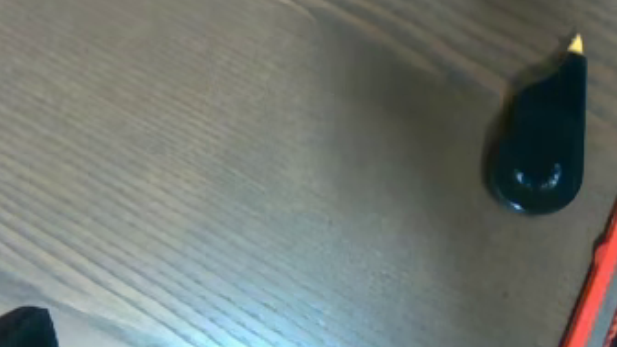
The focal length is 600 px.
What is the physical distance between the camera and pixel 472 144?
307mm

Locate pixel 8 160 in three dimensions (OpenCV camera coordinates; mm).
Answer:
(-160, -7, 323)

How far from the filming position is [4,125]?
32.6 centimetres

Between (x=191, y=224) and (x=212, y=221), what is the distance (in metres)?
0.011

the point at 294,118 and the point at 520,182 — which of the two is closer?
the point at 520,182

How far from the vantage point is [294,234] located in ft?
1.008

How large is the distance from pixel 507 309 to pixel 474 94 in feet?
0.361

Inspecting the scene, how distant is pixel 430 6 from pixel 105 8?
0.592 feet

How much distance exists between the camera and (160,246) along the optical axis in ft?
1.020

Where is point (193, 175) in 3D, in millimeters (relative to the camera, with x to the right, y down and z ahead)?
(-60, 1, 315)

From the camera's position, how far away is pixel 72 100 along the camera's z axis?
0.325 metres

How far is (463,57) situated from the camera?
31.3 centimetres

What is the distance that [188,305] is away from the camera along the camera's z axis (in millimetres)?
306

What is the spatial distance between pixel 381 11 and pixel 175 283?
179mm

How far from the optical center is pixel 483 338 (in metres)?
0.294

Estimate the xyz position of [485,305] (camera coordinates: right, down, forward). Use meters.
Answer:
(0.088, 0.065, 0.296)

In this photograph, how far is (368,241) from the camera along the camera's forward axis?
304 mm

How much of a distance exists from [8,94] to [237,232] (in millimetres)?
149

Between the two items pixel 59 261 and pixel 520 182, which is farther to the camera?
pixel 59 261

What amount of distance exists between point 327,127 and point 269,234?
0.063 metres
